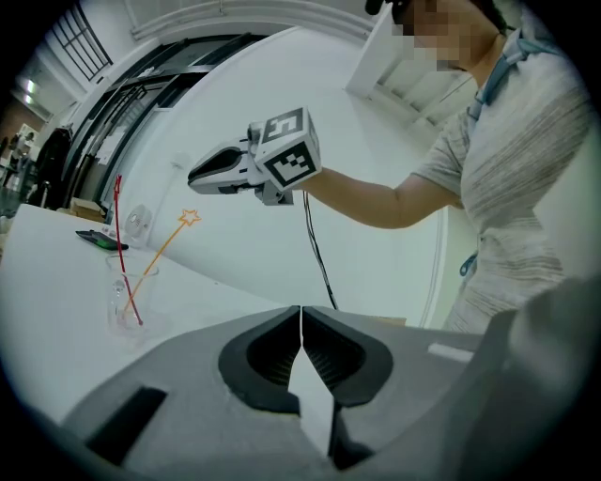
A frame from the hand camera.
Which is further off, the point at (392, 312) or the point at (259, 277)?
the point at (392, 312)

For this image, determine the depth of the point at (177, 181). (in mm)
598 millimetres

The point at (254, 173) is how far from the point at (259, 277), in mm?
574 millimetres

What's the depth to the point at (319, 237), in mm?
725 millimetres

I need to know which is nearer the camera, the point at (313, 156) or the point at (416, 311).
the point at (313, 156)

Is the point at (254, 173) less than 70 millimetres away from where the picture was taken? Write 1 for yes and 0 for no.
0

